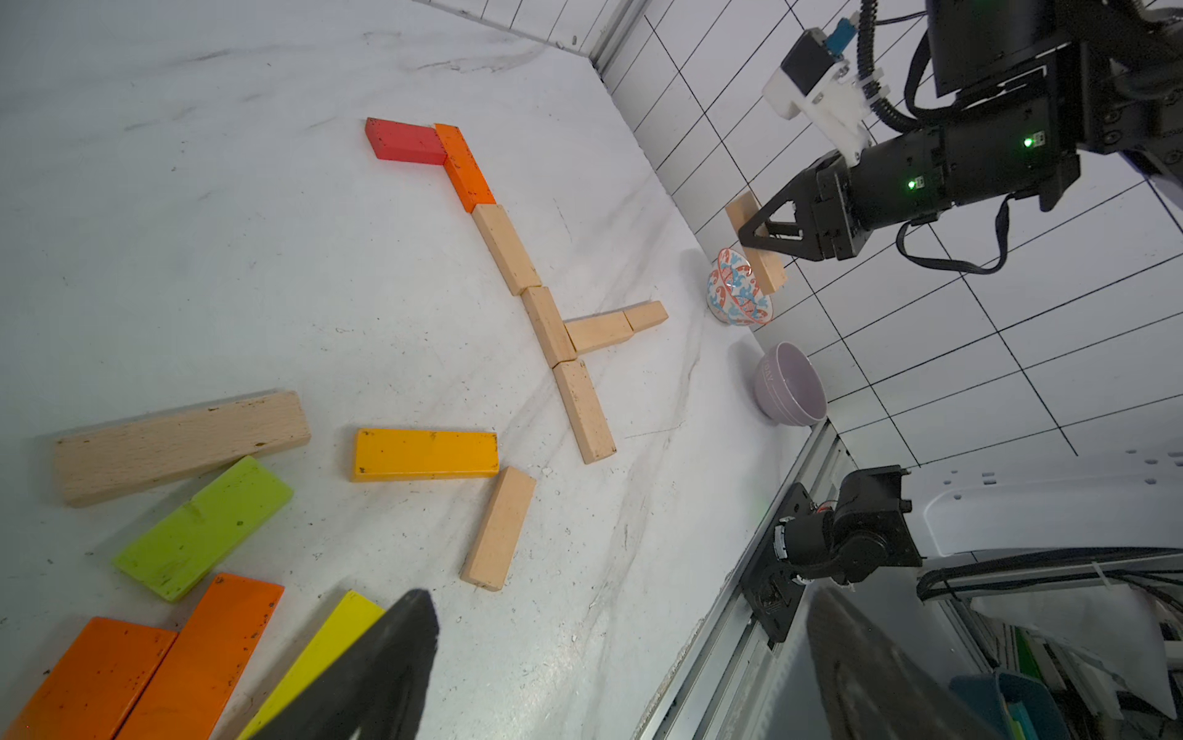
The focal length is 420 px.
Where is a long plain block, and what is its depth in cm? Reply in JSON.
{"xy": [125, 458], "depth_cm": 19.3}
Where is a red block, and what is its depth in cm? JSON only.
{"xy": [400, 142], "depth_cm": 36.8}
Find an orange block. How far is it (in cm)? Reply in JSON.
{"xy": [182, 702], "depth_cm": 17.5}
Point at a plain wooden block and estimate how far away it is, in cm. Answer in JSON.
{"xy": [490, 556], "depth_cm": 27.4}
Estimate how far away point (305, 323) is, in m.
0.28
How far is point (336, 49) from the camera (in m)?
0.38
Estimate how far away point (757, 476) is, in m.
0.53
